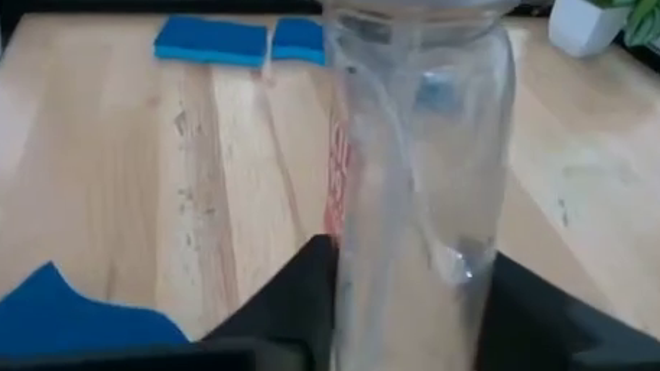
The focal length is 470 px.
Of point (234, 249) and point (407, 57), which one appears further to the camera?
point (234, 249)

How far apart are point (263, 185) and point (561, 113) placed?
32.1 centimetres

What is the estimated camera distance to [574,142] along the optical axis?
0.433m

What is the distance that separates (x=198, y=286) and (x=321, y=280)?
0.732ft

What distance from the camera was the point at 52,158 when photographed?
35.6 cm

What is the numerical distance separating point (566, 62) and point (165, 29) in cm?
46.6

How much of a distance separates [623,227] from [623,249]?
0.025 m

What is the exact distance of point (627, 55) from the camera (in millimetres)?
592

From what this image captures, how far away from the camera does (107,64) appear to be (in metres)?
0.455

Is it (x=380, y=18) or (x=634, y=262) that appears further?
(x=634, y=262)

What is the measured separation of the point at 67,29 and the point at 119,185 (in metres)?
0.257

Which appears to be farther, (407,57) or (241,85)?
(241,85)

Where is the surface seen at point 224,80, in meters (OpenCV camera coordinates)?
(-0.101, -0.102, 0.455)

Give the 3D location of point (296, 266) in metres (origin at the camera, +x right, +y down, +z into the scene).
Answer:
(-0.006, 0.015, 0.089)

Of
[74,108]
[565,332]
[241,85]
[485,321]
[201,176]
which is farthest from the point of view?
[241,85]

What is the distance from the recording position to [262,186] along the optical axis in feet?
1.157

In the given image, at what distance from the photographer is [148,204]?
33.1 cm

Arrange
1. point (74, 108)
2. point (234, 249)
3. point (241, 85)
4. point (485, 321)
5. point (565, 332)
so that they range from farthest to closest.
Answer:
point (241, 85)
point (74, 108)
point (234, 249)
point (485, 321)
point (565, 332)

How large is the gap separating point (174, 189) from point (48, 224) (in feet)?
0.261

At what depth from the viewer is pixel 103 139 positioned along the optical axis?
0.376 m

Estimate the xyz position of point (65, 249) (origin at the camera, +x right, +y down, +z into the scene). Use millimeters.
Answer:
(-163, 39, 299)

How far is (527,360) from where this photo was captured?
72 mm

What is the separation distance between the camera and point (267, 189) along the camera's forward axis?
35.2 cm
